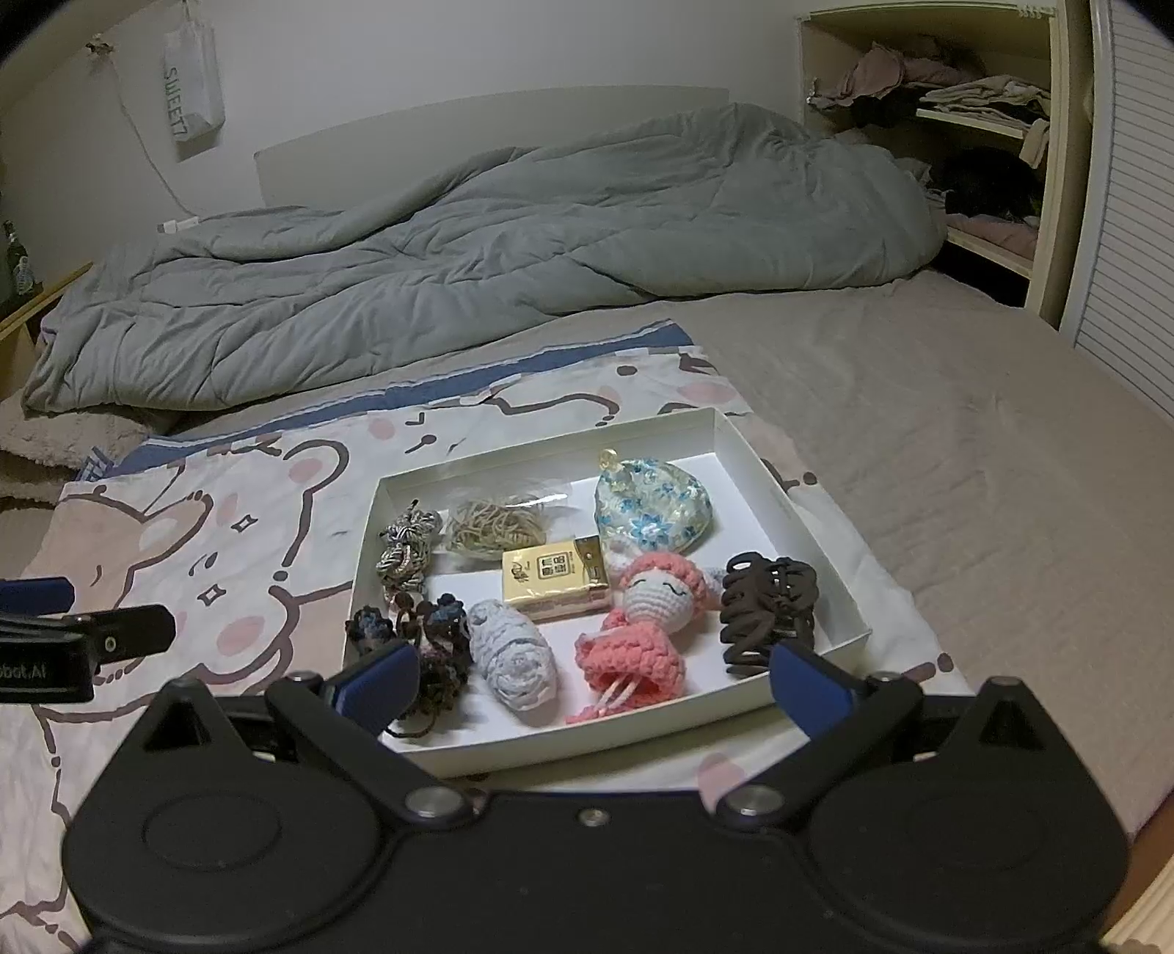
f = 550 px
Q1. Determine whether the yellow card box at pixel 548,581 or the shallow white box at pixel 743,481 is closer to the camera.
A1. the yellow card box

Q2. Please give distance of the shallow white box at pixel 743,481 from the yellow card box at pixel 548,581. Measure in inches.
A2. 7.6 inches

Q3. open gripper how much for the yellow card box at pixel 548,581 in inches?
A3. 2.9 inches

Q4. How far off is the pink crochet doll at pixel 629,664 from the blue floral pouch at pixel 650,505 in inches?
A4. 6.1 inches

Q5. Can you tell me whether the blue floral pouch or the pink crochet doll is closer to the camera?
A5. the pink crochet doll

